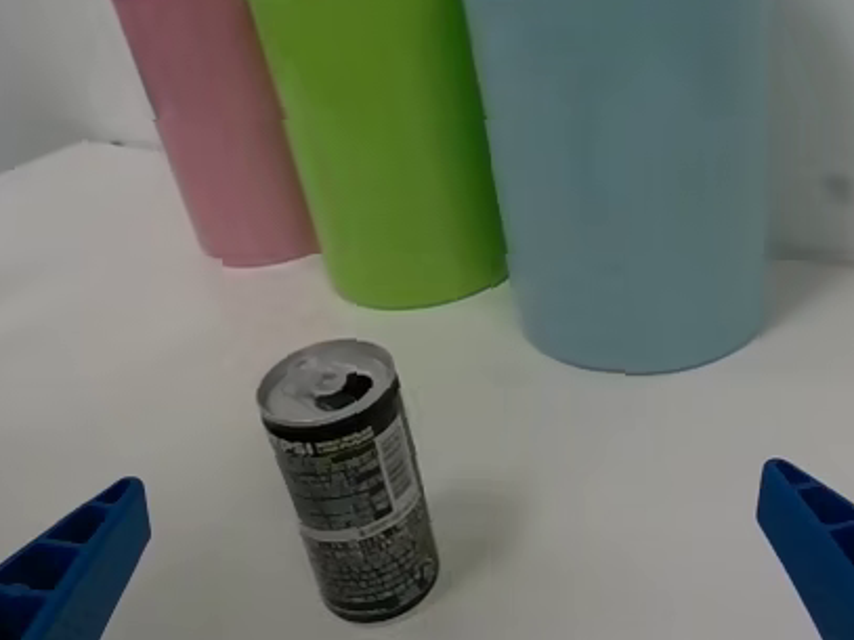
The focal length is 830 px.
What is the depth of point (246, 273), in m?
0.65
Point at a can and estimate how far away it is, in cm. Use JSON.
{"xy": [340, 433], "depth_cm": 29.0}
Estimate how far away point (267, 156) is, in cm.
61.9
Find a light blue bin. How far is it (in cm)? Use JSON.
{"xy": [624, 97], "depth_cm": 38.2}
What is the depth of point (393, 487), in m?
0.31
